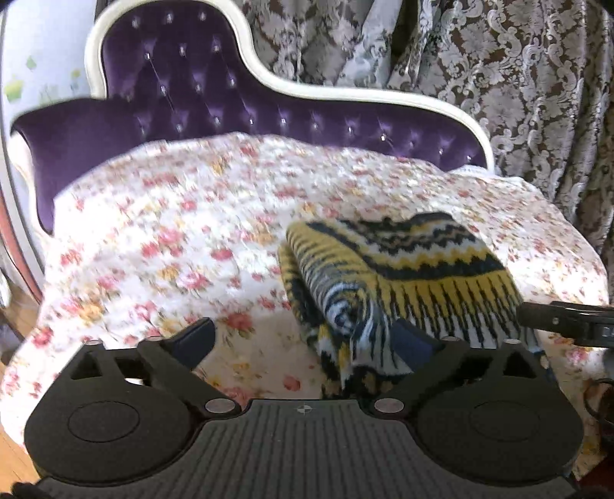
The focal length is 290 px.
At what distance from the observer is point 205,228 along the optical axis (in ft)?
1.077

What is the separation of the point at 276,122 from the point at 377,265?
25.71 inches

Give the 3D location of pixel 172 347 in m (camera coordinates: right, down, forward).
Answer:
(-0.048, 0.034, 0.094)

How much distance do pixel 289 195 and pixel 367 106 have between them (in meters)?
0.467

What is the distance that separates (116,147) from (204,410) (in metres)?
0.714

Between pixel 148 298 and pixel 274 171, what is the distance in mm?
357

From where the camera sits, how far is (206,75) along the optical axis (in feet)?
2.106

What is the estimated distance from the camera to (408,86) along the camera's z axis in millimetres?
652

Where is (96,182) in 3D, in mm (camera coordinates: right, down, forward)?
(-383, -136, 417)

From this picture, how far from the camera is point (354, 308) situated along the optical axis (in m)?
0.162

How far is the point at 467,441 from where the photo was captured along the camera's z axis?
4.3 centimetres

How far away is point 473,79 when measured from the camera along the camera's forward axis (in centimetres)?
62.8

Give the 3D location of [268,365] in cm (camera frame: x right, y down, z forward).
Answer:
(-2.4, 7.5, 18.6)

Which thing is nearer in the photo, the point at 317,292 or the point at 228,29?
the point at 317,292

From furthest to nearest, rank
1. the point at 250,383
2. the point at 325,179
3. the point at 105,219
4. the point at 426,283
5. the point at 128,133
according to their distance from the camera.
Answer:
the point at 128,133
the point at 325,179
the point at 105,219
the point at 426,283
the point at 250,383

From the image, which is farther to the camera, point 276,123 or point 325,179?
point 276,123

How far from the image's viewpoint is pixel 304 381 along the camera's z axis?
179mm

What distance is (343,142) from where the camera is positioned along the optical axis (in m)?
0.746

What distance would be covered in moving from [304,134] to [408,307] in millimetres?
682

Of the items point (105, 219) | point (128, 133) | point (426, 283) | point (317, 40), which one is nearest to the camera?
point (426, 283)

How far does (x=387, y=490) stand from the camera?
0.036m

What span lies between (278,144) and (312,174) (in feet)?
0.618

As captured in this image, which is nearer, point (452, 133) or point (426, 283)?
point (426, 283)
